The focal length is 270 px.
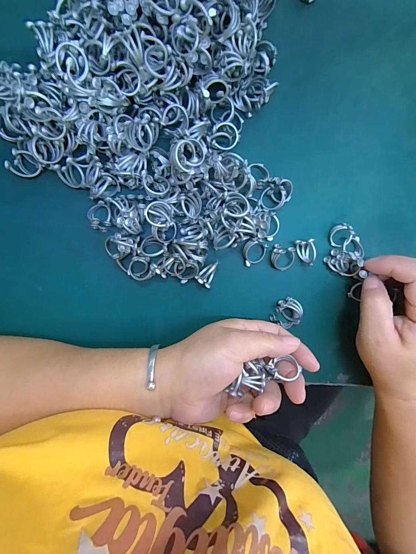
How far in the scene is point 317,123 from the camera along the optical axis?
0.251m

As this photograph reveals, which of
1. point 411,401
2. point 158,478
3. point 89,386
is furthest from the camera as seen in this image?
point 411,401

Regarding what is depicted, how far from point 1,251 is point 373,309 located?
0.310 meters

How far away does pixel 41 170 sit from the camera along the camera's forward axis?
0.222m

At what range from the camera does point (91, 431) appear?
0.163 metres

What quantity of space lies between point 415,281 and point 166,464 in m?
0.214

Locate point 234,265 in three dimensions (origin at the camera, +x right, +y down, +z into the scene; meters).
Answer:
(0.024, -0.010, 0.252)

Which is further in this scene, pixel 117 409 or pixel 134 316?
pixel 134 316

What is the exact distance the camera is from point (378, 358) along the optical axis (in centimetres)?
22.0

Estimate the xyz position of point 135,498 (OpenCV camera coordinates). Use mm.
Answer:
(-38, 117, 146)

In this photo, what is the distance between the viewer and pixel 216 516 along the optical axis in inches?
6.09

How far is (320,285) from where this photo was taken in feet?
0.860

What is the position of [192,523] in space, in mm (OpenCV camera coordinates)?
(-8, 133, 149)

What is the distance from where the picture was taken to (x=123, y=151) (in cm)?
22.0

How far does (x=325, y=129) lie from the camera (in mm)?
252

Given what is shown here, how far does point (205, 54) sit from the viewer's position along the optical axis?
0.201 m

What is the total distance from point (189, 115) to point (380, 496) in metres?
0.385

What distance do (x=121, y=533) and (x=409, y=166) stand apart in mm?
352

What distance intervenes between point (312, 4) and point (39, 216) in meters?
0.299

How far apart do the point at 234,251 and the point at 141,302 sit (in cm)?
9.6

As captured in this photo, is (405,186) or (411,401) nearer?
(411,401)

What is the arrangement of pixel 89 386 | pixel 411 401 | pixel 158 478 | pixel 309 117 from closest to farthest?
pixel 158 478 → pixel 89 386 → pixel 411 401 → pixel 309 117

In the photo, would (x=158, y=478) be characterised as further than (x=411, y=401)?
No
